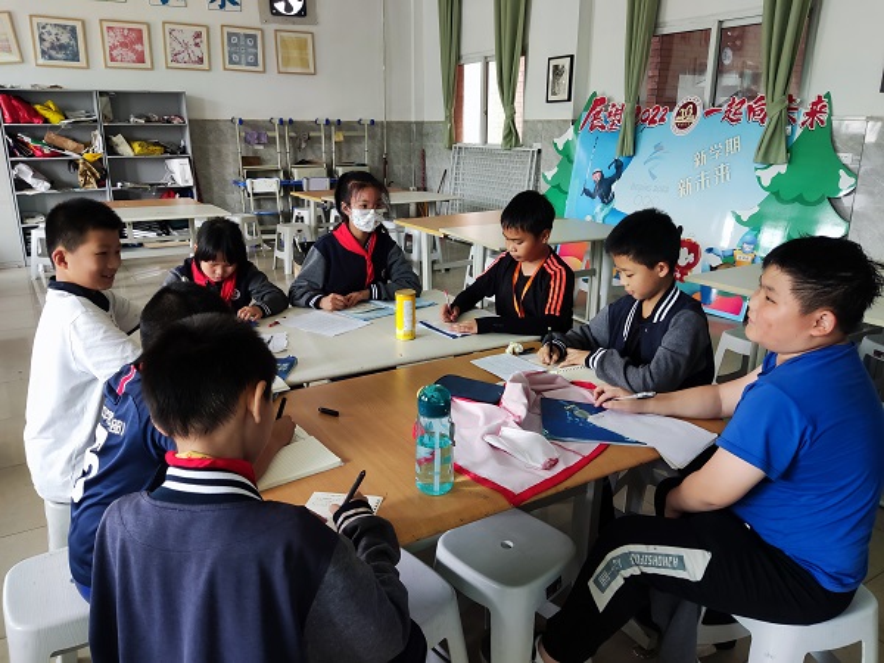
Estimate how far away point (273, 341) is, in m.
2.292
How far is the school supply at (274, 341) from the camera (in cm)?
229.5
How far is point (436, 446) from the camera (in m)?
1.288
